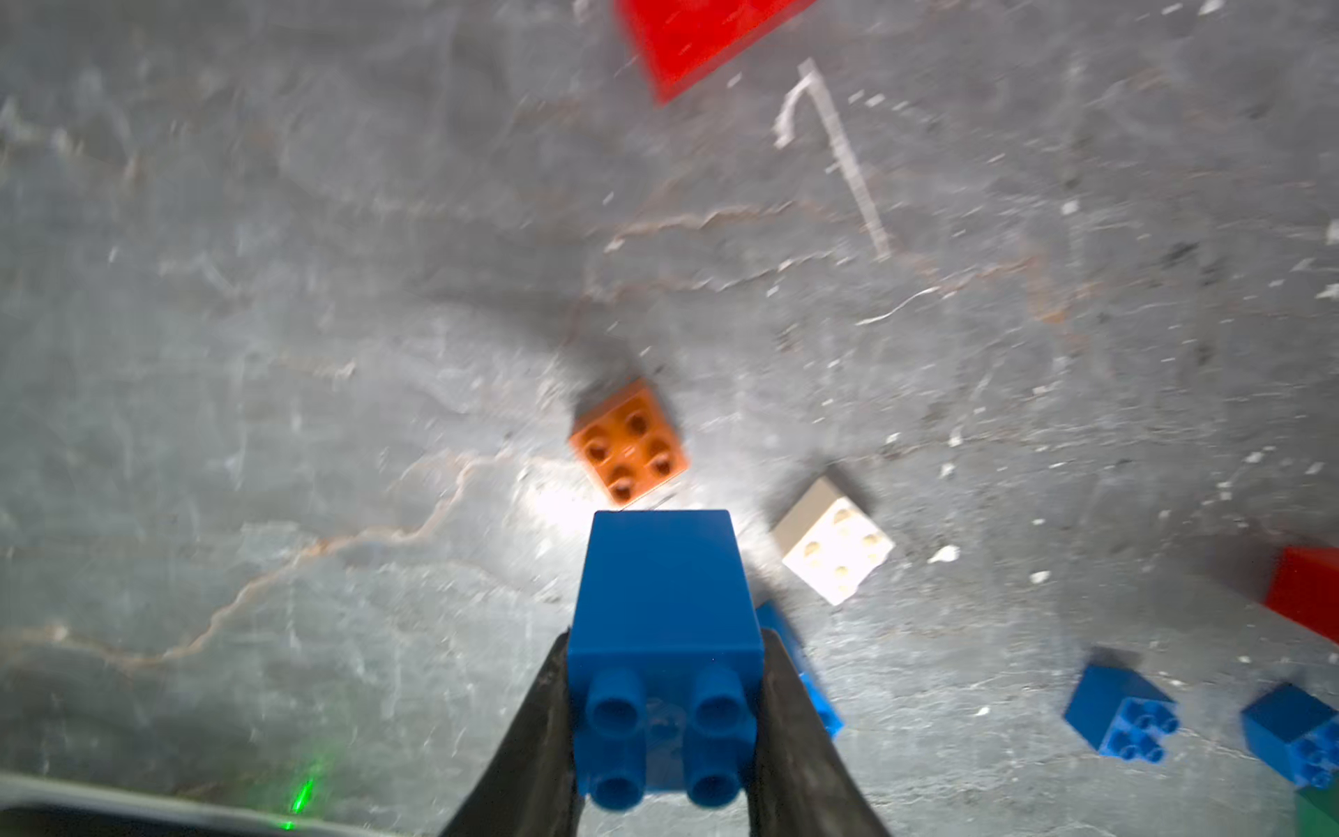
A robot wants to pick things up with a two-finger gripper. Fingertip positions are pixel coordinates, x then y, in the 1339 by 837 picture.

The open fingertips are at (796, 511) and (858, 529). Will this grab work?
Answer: No

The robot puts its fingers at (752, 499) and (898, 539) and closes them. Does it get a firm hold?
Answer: Yes

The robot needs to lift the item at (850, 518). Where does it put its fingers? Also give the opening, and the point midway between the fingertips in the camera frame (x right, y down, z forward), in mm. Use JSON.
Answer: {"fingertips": [[803, 440], [853, 608]], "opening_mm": 78, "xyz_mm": [66, 49, 194]}

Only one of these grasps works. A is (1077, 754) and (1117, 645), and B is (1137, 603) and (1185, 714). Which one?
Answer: A

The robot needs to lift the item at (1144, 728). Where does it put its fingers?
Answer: [[1040, 706], [1177, 693]]

